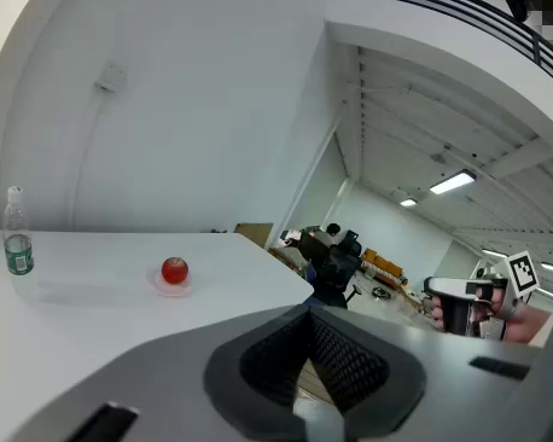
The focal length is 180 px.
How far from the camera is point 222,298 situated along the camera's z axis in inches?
21.82

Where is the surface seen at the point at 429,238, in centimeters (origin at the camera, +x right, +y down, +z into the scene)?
(484.5, 57.5, 458.2)

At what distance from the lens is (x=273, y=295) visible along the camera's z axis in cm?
68.2

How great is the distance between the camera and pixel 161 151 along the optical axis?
68.0 cm

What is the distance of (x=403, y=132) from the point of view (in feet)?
6.511

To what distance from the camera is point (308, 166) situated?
2024 millimetres

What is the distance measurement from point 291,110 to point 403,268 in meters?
5.909

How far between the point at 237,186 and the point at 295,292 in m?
0.776

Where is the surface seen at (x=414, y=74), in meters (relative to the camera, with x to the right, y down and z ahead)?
(1.162, -1.333, 1.062)

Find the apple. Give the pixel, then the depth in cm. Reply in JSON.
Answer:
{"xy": [173, 268], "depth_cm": 48.9}

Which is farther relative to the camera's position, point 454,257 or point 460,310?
point 454,257

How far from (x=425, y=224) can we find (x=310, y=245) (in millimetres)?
4729

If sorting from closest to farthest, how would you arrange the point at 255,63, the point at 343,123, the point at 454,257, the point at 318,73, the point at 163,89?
1. the point at 163,89
2. the point at 255,63
3. the point at 318,73
4. the point at 343,123
5. the point at 454,257

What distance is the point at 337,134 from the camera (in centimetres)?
274.2

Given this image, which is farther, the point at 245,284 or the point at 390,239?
the point at 390,239

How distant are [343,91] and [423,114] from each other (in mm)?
939

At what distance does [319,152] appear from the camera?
2.001 m

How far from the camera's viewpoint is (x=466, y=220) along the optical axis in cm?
306.5
